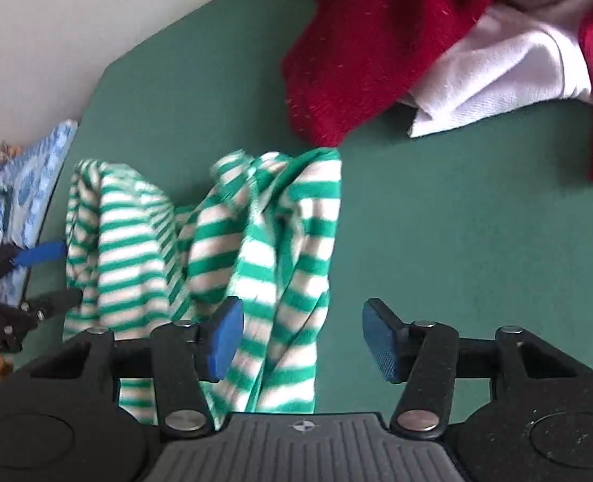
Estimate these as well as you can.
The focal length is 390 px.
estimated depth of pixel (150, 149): 344 millimeters
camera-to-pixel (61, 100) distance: 615 millimeters
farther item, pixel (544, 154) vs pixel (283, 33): Pixel (283, 33)
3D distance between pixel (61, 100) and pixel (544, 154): 753 millimeters
